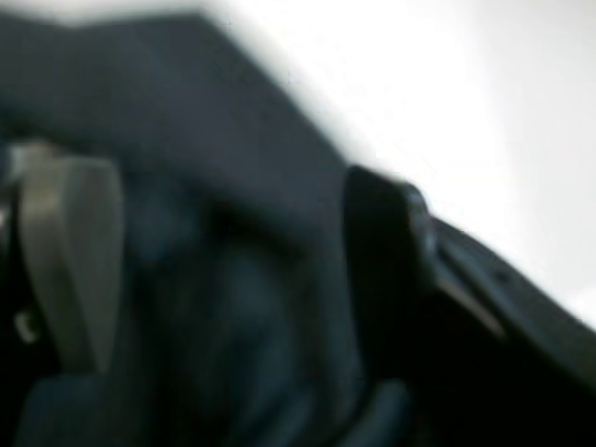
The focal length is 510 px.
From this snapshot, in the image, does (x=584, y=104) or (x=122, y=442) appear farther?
(x=584, y=104)

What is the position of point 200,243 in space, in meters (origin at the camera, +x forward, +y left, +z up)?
(0.144, 0.029, -0.006)

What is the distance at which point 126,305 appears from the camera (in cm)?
13.2

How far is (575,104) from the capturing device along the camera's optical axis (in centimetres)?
21.2

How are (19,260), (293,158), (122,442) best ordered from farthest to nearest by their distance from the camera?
(293,158) → (122,442) → (19,260)

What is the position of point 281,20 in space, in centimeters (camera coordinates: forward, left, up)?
(19.5, 0.7, 7.7)

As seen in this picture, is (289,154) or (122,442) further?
(289,154)

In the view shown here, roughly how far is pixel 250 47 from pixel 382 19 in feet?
0.189

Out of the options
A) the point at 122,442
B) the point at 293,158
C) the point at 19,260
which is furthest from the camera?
the point at 293,158

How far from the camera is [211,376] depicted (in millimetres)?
131

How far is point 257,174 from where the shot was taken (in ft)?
0.524

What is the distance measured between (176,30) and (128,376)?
0.122 meters

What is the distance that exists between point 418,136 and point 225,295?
9.2 cm

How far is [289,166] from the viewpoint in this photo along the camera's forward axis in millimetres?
165

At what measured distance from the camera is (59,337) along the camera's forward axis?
0.267ft

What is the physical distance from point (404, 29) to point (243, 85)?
75mm

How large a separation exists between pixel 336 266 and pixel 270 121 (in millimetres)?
54

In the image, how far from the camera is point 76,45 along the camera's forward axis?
0.538 feet

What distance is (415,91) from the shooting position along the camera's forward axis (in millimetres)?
195

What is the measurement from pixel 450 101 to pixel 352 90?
0.037 meters

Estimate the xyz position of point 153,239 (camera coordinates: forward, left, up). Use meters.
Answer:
(0.140, 0.042, -0.005)

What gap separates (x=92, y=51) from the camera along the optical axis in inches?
6.46

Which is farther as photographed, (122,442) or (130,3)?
(130,3)
